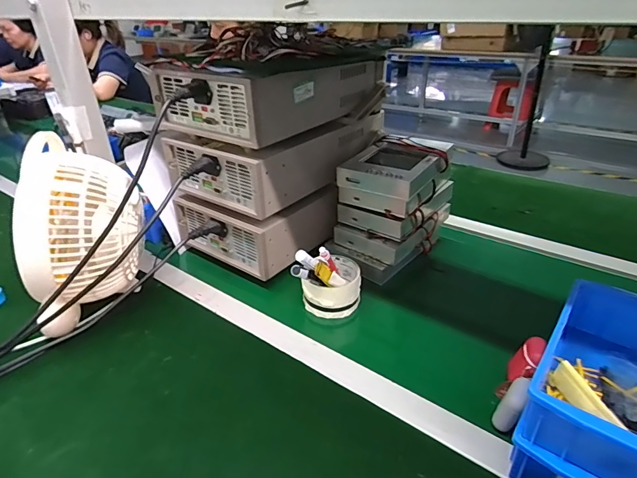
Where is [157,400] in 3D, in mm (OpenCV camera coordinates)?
(-190, 190, 487)

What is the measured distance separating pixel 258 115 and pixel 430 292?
1.505 feet

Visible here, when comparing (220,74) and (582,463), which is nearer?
(582,463)

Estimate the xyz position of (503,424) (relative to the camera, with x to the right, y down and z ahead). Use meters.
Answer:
(0.192, 0.192, 0.431)

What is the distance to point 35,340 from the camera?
0.566 meters

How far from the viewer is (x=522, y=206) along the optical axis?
975 mm

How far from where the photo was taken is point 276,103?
0.559 m

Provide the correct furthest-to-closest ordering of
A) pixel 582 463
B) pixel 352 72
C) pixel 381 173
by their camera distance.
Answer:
pixel 352 72 > pixel 381 173 > pixel 582 463

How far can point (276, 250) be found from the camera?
0.660 m

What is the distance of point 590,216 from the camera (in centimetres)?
93.4

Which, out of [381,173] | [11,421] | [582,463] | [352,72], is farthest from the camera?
[352,72]

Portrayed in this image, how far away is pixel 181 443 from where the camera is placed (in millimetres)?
435

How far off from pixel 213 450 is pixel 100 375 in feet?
0.648

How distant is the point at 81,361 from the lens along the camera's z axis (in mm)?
542

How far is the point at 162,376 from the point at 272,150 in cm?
33.7

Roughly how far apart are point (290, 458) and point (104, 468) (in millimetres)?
187

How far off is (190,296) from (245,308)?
9.5 cm

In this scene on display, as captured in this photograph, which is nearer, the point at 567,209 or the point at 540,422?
the point at 540,422

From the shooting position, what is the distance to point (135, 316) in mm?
623

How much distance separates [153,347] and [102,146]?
34.8cm

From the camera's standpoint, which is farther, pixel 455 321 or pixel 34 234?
pixel 455 321

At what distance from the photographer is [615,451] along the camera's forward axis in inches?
12.31

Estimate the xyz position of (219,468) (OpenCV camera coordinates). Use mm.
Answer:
(-98, 226, 409)
